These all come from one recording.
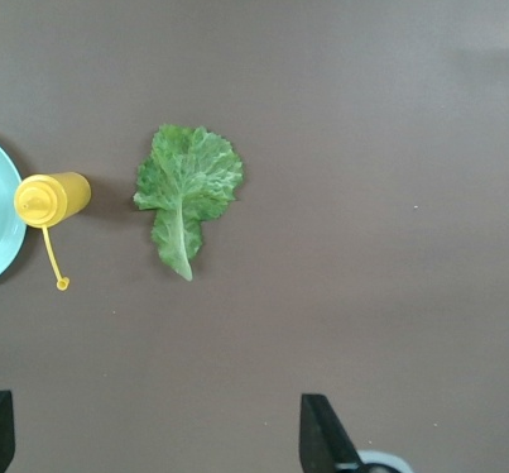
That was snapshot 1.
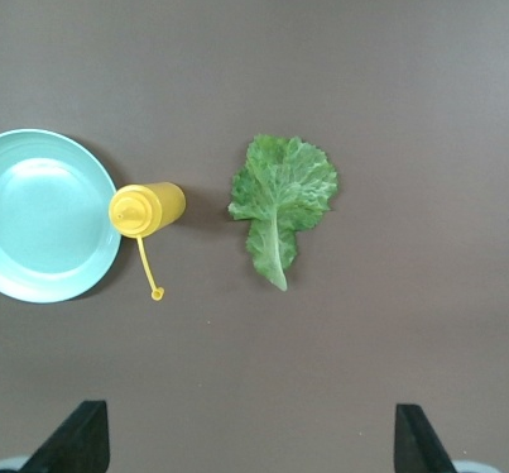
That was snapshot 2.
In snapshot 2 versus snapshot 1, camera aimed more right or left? Left
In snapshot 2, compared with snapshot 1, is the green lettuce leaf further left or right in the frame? Right
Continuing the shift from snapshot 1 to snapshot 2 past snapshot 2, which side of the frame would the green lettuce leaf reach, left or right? Right
